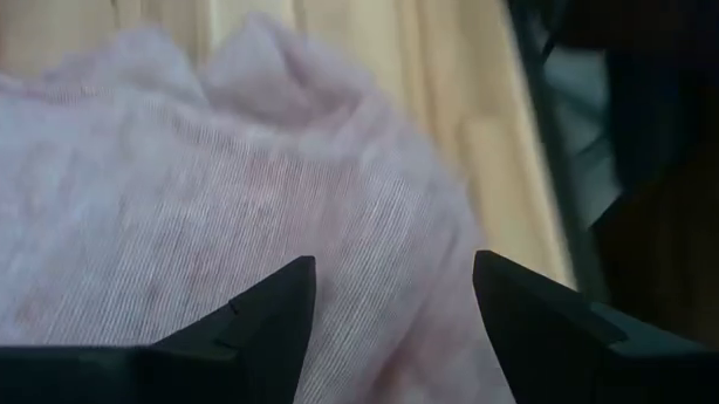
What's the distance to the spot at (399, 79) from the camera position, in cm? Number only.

23.5

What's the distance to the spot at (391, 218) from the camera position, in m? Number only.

0.132

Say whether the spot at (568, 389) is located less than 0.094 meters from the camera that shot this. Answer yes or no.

yes

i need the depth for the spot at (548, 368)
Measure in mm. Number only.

71

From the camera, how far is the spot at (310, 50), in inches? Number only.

7.9

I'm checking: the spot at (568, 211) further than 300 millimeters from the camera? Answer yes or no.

no

